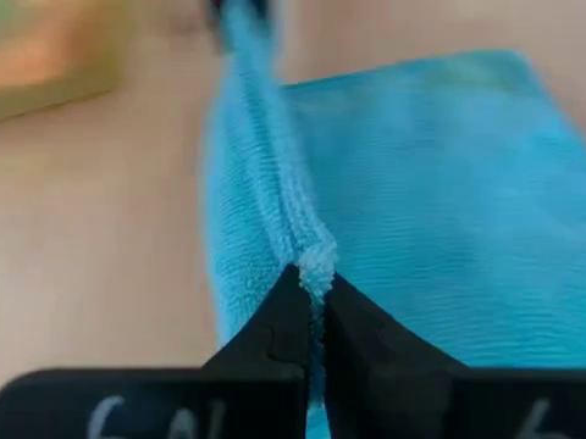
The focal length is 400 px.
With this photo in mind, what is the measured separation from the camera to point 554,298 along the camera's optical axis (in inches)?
5.07

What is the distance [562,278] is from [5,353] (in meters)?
0.204

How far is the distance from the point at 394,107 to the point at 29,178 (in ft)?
0.596

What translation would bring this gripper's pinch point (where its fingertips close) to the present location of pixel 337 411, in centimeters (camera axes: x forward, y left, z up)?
(-3.1, -0.2, -1.9)

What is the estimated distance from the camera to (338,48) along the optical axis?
20.9cm

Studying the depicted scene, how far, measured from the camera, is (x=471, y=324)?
12.8 centimetres

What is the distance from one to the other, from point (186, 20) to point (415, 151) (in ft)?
0.550

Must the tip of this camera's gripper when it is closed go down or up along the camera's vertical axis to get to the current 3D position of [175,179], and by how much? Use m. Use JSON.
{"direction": "up", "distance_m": 0.037}

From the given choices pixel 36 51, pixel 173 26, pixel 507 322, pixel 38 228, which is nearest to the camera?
pixel 507 322

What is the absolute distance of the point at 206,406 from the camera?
36 millimetres

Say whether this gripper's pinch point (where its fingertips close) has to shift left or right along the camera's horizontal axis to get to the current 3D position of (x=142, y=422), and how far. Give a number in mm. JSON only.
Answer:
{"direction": "left", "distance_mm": 20}

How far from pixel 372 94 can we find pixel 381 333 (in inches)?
5.69

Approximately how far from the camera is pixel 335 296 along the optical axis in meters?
0.084

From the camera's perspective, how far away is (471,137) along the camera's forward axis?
167 millimetres

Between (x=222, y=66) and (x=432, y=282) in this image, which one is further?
(x=222, y=66)

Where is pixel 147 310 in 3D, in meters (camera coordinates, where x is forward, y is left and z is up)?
(0.151, 0.056, -0.035)

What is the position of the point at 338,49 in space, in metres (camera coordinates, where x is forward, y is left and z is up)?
(0.208, -0.024, 0.089)

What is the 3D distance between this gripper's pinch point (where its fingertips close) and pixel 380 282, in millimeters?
38

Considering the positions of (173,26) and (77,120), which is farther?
(173,26)

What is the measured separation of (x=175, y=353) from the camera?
0.141m

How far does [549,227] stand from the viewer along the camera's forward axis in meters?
0.142

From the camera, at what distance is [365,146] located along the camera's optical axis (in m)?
0.172

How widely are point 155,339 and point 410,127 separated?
136 millimetres

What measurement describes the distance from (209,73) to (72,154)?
0.083m

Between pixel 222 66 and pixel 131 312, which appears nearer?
pixel 131 312

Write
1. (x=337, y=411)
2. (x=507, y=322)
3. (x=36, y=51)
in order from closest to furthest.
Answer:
(x=337, y=411)
(x=507, y=322)
(x=36, y=51)

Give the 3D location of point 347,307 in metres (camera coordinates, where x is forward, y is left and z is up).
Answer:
(0.078, -0.011, -0.017)
